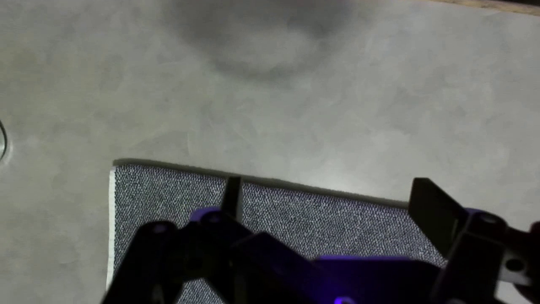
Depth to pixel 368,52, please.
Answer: 36.3 cm, roughly.
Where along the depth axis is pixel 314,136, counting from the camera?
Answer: About 38.3 cm from the camera.
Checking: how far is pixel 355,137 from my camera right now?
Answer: Somewhere near 37.9 cm.
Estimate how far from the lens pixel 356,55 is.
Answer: It's about 36.5 cm away.
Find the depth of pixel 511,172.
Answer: It's roughly 37.0 cm from the lens.
